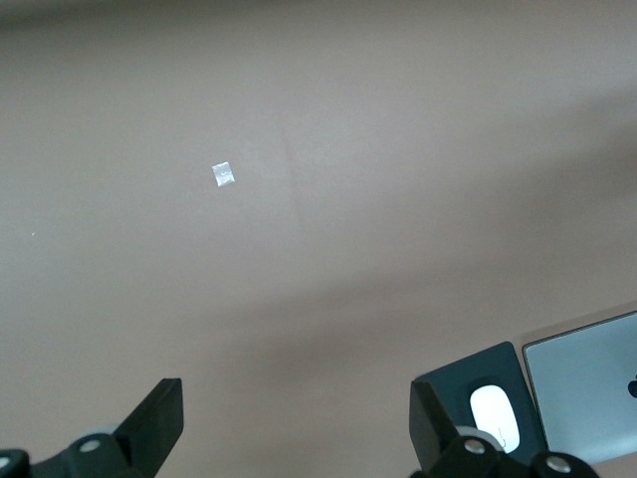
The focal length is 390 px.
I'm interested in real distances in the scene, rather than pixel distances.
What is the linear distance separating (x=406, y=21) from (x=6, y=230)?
0.63 metres

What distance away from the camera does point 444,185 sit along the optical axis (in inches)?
21.93

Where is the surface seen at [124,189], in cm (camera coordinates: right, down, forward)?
(-27.6, -7.5, 53.8)

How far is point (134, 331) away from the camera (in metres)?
0.55

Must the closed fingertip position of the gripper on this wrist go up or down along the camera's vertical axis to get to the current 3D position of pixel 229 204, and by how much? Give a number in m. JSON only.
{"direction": "up", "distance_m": 0.117}

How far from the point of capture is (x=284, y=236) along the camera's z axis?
0.55 m

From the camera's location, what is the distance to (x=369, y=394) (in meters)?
0.57

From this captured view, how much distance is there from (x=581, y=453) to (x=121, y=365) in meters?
0.71

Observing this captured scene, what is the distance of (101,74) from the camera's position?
524 mm

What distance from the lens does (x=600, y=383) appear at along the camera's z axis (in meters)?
0.58

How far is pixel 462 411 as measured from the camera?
58.3 centimetres

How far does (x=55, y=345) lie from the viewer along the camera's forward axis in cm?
54.9

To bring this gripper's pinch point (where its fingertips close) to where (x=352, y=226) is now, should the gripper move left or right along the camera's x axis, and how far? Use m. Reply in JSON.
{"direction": "right", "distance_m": 0.055}

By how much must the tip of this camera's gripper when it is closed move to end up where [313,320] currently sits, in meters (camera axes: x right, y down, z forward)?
(-0.002, 0.050, 0.399)

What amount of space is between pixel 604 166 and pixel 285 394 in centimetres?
58.0

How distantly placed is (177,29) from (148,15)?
0.138ft

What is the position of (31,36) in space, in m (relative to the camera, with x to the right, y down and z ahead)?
(-0.390, -0.278, 0.516)

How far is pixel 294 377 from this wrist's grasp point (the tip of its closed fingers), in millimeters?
427

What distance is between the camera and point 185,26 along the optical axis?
52.4 cm

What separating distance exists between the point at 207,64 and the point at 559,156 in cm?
52.2

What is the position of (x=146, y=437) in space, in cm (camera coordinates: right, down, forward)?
(-5.5, 6.1, 12.0)

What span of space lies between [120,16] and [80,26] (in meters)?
0.06
